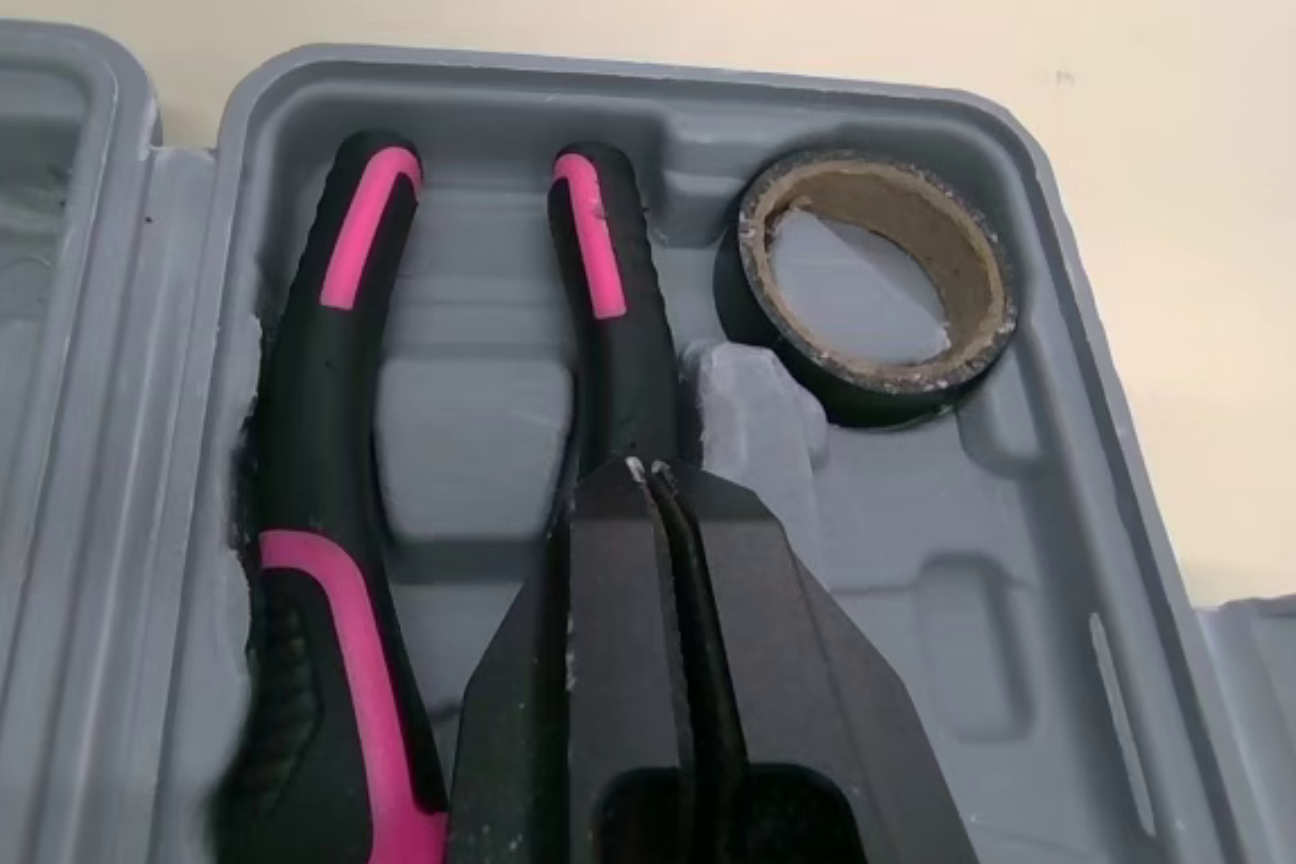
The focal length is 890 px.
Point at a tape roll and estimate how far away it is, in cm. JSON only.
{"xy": [899, 200], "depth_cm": 13.6}
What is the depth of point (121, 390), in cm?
10.3
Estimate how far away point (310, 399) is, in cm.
10.7
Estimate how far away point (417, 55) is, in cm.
12.4
